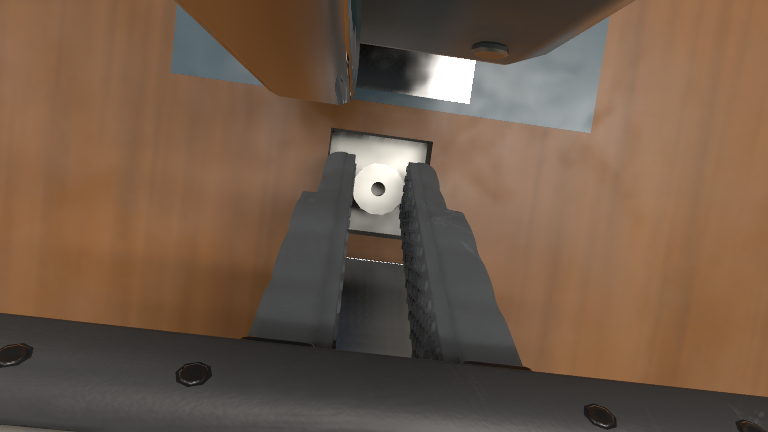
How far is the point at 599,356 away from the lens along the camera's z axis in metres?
0.23

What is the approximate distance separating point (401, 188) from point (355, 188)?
0.061ft

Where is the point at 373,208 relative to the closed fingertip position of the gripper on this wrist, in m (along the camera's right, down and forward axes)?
(-0.002, 0.010, -0.003)

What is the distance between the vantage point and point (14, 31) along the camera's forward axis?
203 mm

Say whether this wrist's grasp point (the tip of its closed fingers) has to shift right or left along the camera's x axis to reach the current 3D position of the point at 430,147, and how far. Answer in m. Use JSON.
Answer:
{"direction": "right", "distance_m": 0.023}

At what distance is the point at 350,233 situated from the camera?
0.22 m

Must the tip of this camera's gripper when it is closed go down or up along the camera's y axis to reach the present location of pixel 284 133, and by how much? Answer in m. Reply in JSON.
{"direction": "up", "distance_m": 0.022}

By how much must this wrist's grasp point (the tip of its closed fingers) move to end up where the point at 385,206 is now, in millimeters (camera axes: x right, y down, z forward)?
(3, 9, -2)

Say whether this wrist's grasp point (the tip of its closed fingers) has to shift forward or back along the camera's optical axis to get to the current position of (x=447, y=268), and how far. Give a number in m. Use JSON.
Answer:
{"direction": "back", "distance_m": 0.080}

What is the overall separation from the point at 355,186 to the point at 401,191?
0.062ft

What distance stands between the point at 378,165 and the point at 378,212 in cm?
1.9

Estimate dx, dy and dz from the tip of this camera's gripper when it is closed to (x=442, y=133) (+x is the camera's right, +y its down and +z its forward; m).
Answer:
(0.028, -0.023, 0.009)

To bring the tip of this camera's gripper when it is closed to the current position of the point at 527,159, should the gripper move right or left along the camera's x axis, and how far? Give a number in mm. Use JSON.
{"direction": "right", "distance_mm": 65}

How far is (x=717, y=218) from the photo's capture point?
0.23 m

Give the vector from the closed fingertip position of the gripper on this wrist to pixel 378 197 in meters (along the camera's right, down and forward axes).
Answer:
(0.000, 0.005, -0.003)

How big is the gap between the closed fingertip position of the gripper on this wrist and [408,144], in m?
0.04

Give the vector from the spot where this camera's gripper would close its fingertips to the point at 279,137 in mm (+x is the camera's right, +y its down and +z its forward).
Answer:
(-42, -20, 6)

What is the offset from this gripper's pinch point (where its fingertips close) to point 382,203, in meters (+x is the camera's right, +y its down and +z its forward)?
(0.002, 0.008, -0.002)

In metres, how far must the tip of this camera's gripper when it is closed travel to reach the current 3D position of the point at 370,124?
0.03

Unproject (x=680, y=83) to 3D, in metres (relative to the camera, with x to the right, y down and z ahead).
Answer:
(0.130, -0.058, 0.222)
